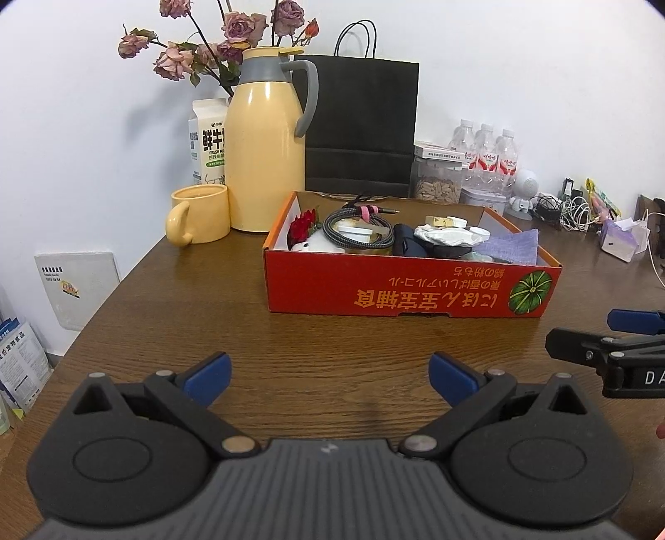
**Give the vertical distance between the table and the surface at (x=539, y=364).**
around 0.000 m

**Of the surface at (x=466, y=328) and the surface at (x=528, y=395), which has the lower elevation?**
the surface at (x=466, y=328)

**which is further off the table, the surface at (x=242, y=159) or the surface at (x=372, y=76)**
the surface at (x=372, y=76)

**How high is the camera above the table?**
around 0.190 m

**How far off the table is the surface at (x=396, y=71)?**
around 0.301 m

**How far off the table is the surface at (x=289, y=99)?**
around 0.220 m

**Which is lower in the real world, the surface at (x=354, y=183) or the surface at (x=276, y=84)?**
the surface at (x=354, y=183)

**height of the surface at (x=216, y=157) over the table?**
around 0.121 m

